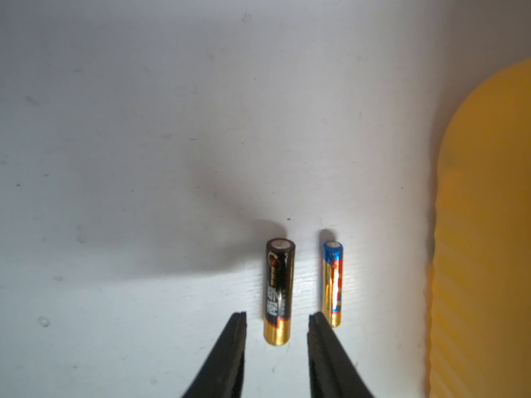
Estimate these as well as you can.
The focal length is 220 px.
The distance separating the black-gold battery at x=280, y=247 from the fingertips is 0.029 metres.
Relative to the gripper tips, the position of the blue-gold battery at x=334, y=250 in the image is higher.
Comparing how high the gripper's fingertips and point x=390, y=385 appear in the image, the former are higher.
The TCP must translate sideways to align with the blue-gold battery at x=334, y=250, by 0.027 metres to the right.
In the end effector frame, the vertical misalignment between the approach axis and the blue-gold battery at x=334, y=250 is 0.016 metres up.
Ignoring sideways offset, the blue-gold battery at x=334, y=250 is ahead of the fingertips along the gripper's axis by 0.023 metres.
